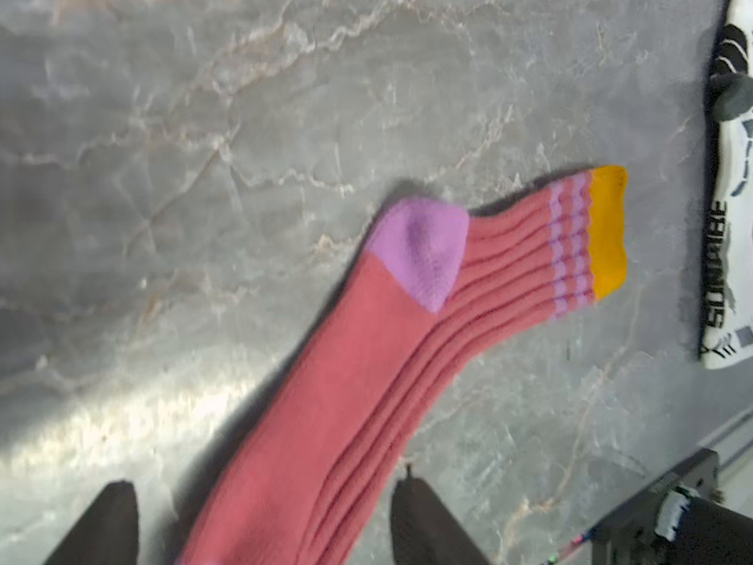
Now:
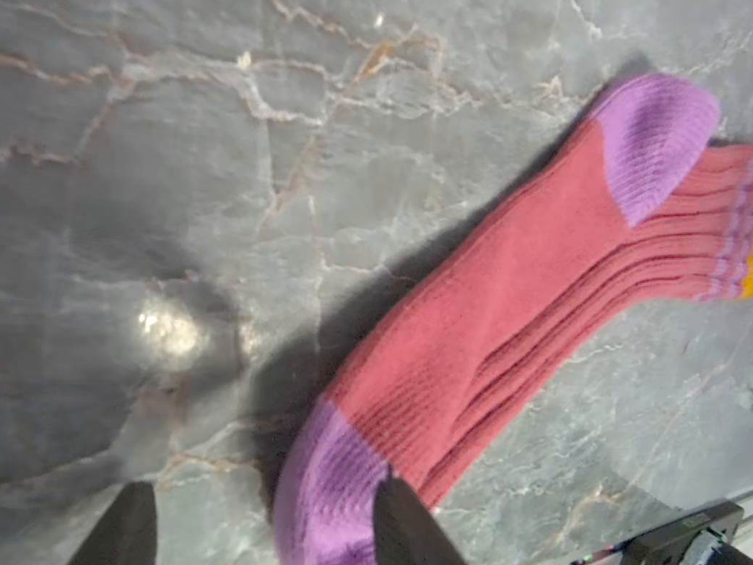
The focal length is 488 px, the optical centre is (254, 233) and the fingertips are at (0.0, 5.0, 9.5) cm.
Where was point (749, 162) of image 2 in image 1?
[550, 202]
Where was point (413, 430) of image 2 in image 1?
[268, 557]
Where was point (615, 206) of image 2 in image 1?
[415, 303]
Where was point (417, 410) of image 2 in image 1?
[268, 539]
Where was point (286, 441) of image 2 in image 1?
out of view
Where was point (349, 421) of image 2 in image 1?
out of view
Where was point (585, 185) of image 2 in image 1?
[380, 299]
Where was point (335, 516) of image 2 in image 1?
out of view
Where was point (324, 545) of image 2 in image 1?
out of view
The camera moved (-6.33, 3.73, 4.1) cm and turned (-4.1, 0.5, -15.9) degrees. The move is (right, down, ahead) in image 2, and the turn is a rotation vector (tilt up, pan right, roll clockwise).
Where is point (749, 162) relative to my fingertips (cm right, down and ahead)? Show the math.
Match in image 1: (550, 202)
Lens distortion: small
With the camera's turn undone = (550, 202) rotated by (4.1, -0.5, 15.9) degrees = (547, 249)
Parallax in x = 547 - 749 = -202 px
Pixels from centre = 547 - 254 = 293 px
Depth = (focal length × move right - pixels from centre × move ahead) / parallax = (488 × (-6.33) - 293 × 4.1) / (-202) = (-3089.04 - 1201.3) / (-202) = -4290.34 / (-202) = 21.2 cm
Right of the camera ≈ 21.6 cm
Down from the camera ≈ -2.9 cm
Offset = (right, down, depth) - fingertips = (21.6, -2.9, 21.2) - (0.0, 5.0, 9.5) = (21.6, -7.9, 11.7) cm
Would the fingertips close on that exact spot? no
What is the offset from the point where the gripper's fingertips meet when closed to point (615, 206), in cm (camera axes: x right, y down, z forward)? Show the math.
Match in image 1: (415, 303)
Lens distortion: small
With the camera's turn undone = (415, 303) rotated by (4.1, -0.5, 15.9) degrees = (388, 308)
Parallax in x = 388 - 615 = -227 px
Pixels from centre = 388 - 254 = 134 px
Depth = (focal length × move right - pixels from centre × move ahead) / parallax = (488 × (-6.33) - 134 × 4.1) / (-227) = (-3089.04 - 549.4) / (-227) = -3638.44 / (-227) = 16.0 cm
Right of the camera = (x - centre x) × depth / focal length = (615 - 254) × 16.0 / 488 = 11.8 cm
Down from the camera = (y - centre y) × depth / focal length = (206 - 233) × 16.0 / 488 = -0.9 cm
Offset = (right, down, depth) - fingertips = (11.8, -0.9, 16.0) - (0.0, 5.0, 9.5) = (11.8, -5.9, 6.5) cm
Would the fingertips close on that exact spot? no
